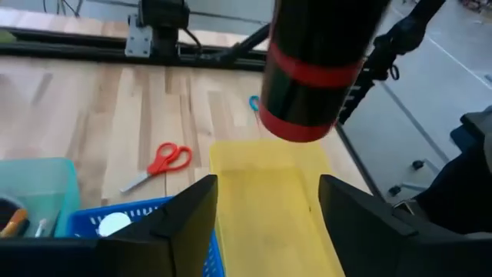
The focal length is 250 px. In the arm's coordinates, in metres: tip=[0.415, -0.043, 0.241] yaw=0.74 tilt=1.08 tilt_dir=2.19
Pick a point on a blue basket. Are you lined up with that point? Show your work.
Blue basket: pixel (84, 219)
Spot straight below the gripper: (271, 184)
Error right in the image: about -0.154 m
Error up in the image: about 0.061 m (measured in the arm's xy plane; from this camera angle, the point appears below the landing spot)
Image right, in the arm's axes = (cos(yaw), sin(yaw)) = (cos(0.74), sin(0.74)) = (0.738, 0.674)
Image up, in the arm's axes = (-sin(yaw), cos(yaw)) = (-0.674, 0.738)
Move = error right * image right + error up * image up = -0.154 * (0.738, 0.674) + 0.061 * (-0.674, 0.738) = (-0.155, -0.059) m
Goal = tip + move = (0.415, -0.043) + (-0.155, -0.059) = (0.260, -0.102) m
Distance to move = sqrt((-0.155)^2 + (-0.059)^2) = 0.166 m
Lined up (within 0.02 m)? 0.166 >= 0.02, so no
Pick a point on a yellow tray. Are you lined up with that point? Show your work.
Yellow tray: pixel (272, 233)
Spot straight below the gripper: (271, 184)
Error right in the image: about 0.085 m
Error up in the image: about 0.084 m (measured in the arm's xy plane; from this camera angle, the point appears below the landing spot)
Image right, in the arm's axes = (cos(yaw), sin(yaw)) = (cos(0.74), sin(0.74)) = (0.738, 0.674)
Image up, in the arm's axes = (-sin(yaw), cos(yaw)) = (-0.674, 0.738)
Move = error right * image right + error up * image up = 0.085 * (0.738, 0.674) + 0.084 * (-0.674, 0.738) = (0.006, 0.119) m
Goal = tip + move = (0.415, -0.043) + (0.006, 0.119) = (0.421, 0.076) m
Distance to move = sqrt(0.006^2 + 0.119^2) = 0.119 m
Lined up (within 0.02 m)? 0.119 >= 0.02, so no
